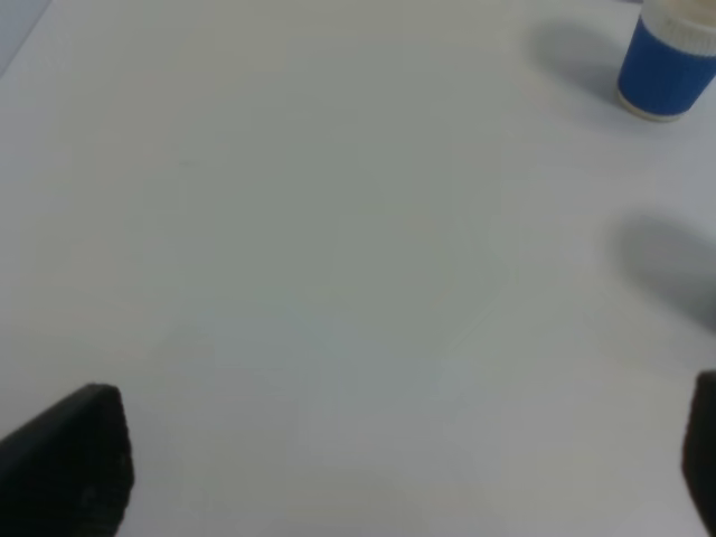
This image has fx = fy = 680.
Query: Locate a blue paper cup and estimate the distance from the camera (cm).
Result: (668, 62), 50.6 cm
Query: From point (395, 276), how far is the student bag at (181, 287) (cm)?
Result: The camera can't see the student bag from here.
